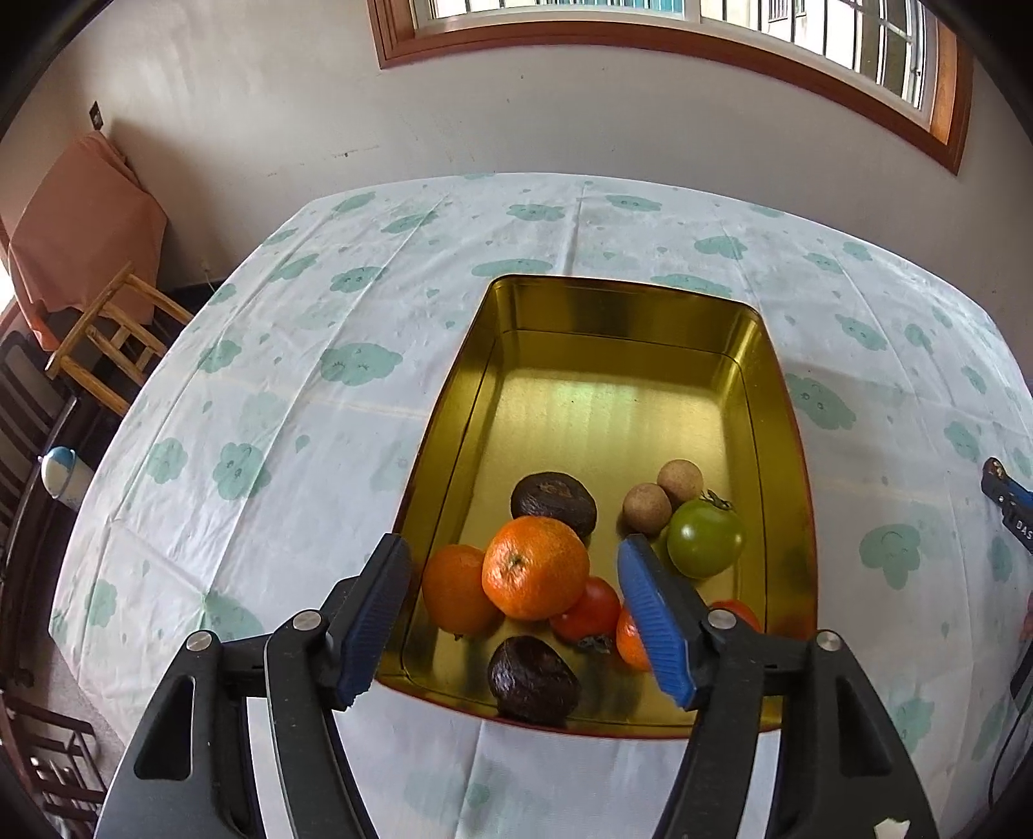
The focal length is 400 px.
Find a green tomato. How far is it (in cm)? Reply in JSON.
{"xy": [704, 531], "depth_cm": 15.9}
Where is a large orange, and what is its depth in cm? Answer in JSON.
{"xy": [536, 560], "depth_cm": 13.5}
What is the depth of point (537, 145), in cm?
78.9
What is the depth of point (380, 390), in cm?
26.0
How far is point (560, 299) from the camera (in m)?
0.246
